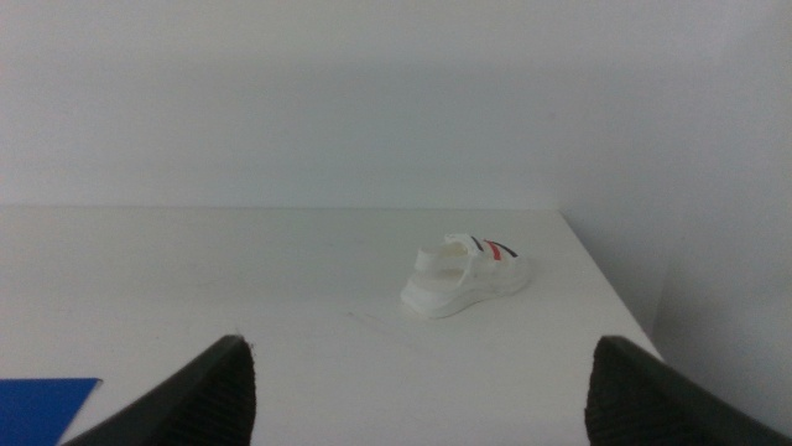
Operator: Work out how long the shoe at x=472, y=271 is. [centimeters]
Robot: 10.2 centimeters
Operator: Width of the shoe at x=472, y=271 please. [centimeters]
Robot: 6.1 centimeters
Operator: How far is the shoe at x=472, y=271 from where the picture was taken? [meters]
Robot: 0.457 meters
